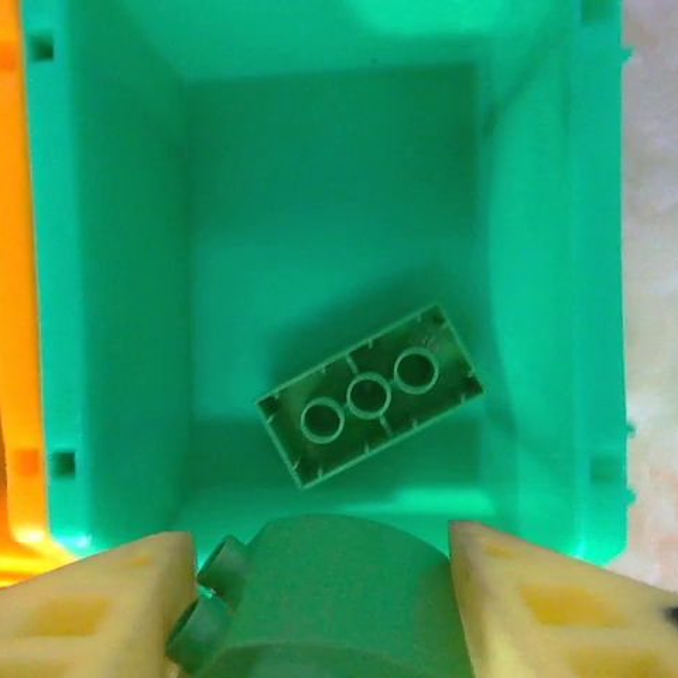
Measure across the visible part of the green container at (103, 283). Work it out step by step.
Physical size ≈ 11.9 cm
Opposite edges: (38, 281), (620, 281)
Size in pixels = 620 - 38 = 582 px
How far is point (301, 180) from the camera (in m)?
0.185
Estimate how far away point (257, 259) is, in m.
0.189
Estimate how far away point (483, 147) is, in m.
0.168
